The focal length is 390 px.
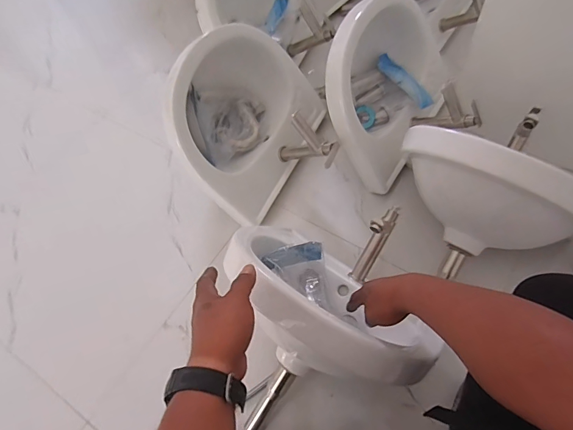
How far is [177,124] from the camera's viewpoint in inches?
31.09

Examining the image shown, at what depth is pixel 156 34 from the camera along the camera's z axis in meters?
1.47

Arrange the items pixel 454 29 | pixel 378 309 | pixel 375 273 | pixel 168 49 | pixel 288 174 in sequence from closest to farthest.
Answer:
pixel 378 309
pixel 375 273
pixel 288 174
pixel 454 29
pixel 168 49

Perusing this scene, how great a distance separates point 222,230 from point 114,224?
0.29m

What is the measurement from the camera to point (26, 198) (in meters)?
1.10

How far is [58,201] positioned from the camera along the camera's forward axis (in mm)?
1095

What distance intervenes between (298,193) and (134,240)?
16.82 inches

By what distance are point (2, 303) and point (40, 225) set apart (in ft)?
0.68

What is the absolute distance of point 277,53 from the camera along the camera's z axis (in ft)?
3.14

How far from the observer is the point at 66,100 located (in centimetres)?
129.6

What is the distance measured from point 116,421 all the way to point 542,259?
951mm

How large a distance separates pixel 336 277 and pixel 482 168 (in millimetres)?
336

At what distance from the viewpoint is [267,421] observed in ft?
2.43

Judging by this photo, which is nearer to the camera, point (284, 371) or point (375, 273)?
point (284, 371)

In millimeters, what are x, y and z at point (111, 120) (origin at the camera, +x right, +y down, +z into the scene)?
(-523, -285, 1221)

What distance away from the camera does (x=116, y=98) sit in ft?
4.30

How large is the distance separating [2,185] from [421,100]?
115.0 centimetres

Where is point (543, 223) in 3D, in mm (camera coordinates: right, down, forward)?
(451, 16, 654)

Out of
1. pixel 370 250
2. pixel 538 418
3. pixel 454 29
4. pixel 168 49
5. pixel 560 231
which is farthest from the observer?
pixel 168 49

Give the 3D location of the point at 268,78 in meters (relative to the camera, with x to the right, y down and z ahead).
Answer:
(-0.042, -0.341, 0.983)

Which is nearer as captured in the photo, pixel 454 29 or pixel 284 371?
pixel 284 371

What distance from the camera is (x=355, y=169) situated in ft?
3.05

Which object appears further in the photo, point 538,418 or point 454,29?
point 454,29
